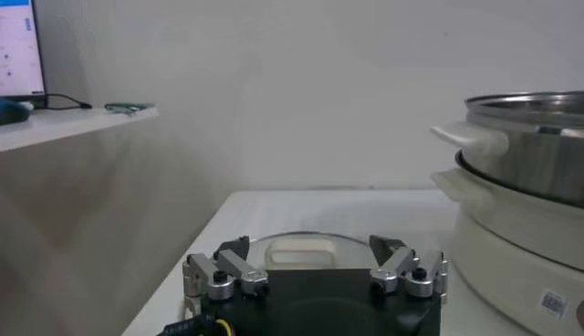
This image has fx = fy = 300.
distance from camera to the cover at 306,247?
341 millimeters
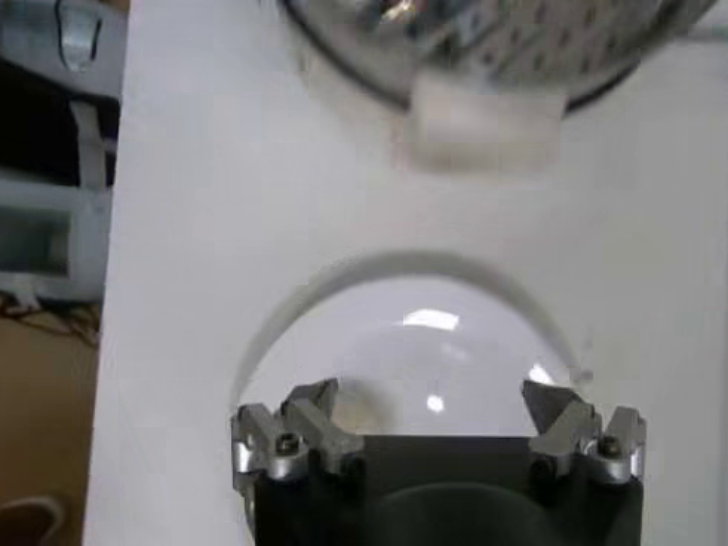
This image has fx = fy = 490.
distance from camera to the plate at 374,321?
431 millimeters
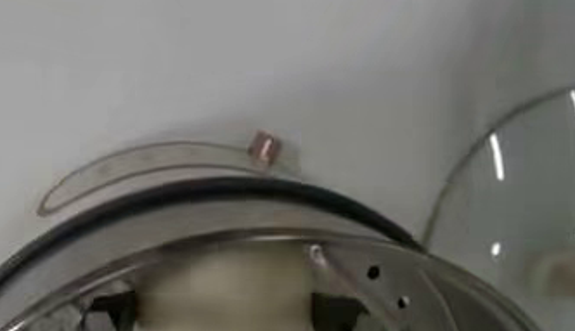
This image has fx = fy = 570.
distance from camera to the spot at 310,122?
414 millimeters
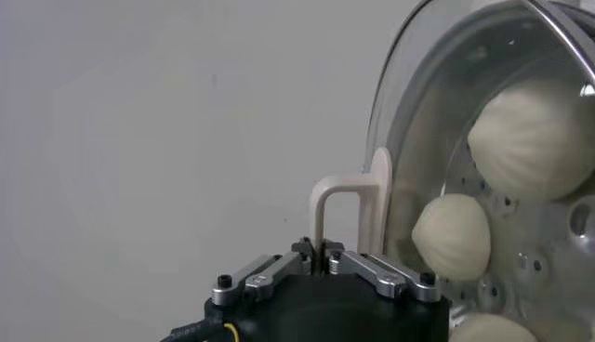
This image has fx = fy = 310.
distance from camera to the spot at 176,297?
551 millimeters
